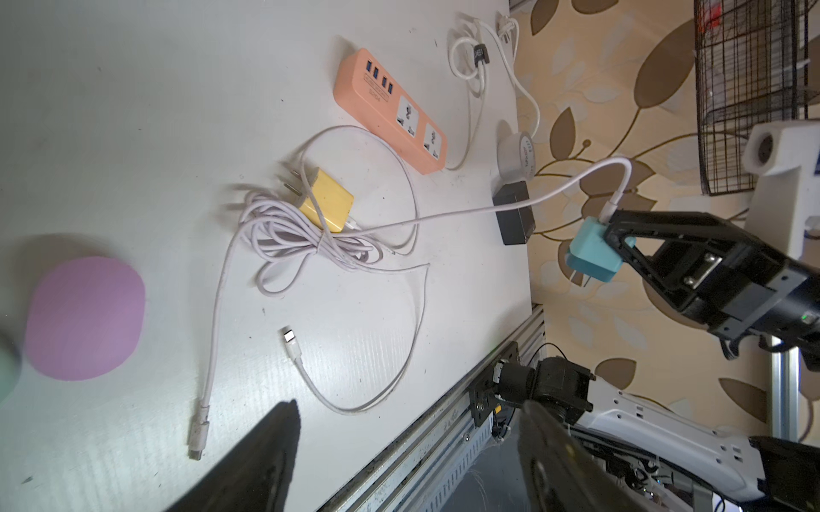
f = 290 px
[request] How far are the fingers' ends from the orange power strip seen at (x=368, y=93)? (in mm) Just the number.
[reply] 280
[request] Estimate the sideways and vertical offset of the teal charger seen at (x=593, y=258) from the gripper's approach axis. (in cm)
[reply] 17.6 to the right / 3.7 down
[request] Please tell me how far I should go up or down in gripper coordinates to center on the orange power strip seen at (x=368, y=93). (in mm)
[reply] 95 up
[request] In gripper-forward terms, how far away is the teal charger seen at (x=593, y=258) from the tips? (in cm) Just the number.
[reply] 17.9
